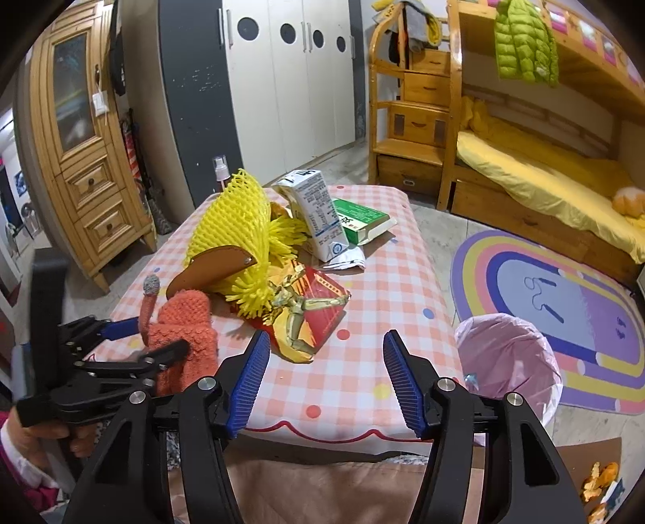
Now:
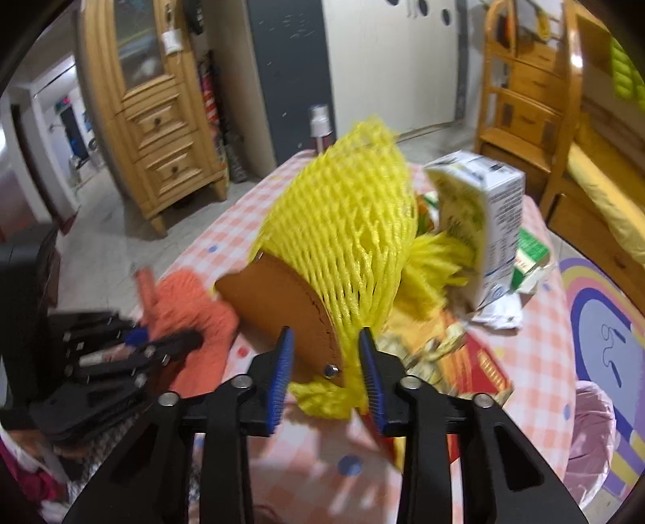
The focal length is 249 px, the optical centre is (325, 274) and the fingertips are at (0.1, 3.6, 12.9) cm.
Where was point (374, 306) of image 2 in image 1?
[257, 266]
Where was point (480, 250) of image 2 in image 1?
[306, 220]
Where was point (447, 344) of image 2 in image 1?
[294, 276]
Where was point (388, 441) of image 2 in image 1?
[273, 339]
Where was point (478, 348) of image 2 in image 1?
[314, 274]
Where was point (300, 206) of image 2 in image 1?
[210, 224]
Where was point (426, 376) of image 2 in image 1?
[285, 295]
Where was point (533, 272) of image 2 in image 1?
[365, 229]
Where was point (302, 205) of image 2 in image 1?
[211, 223]
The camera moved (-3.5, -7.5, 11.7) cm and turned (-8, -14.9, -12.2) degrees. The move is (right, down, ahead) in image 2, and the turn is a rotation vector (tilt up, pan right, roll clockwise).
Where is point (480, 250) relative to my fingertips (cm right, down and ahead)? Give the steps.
Same point in image 1: (306, 220)
Lens distortion: too large to triangulate
Depth by eye: about 13.4 cm
Right of the camera: about 9.7 cm
Down from the camera: about -1.5 cm
From the fingertips = (right, down, depth) - fingertips = (9.7, -1.5, 13.4) - (0.1, 3.6, 12.9) = (9.6, -5.1, 0.5) cm
Between the fingers? no
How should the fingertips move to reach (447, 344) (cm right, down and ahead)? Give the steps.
Same point in image 1: (294, 276)
Lens distortion: too large to triangulate
Depth by eye: about 13.3 cm
Right of the camera: about 7.3 cm
Down from the camera: about 4.2 cm
From the fingertips = (right, down, depth) - fingertips = (7.3, 4.2, 13.3) - (0.1, 3.6, 12.9) = (7.2, 0.6, 0.4) cm
Between the fingers? no
